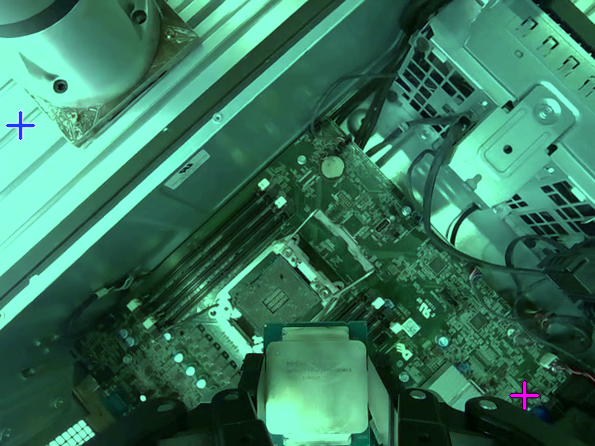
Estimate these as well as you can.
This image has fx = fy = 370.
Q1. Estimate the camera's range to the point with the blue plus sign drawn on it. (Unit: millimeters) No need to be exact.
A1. 350

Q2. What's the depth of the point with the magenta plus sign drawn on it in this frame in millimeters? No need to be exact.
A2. 304

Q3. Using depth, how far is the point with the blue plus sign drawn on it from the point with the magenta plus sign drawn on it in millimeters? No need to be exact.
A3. 515

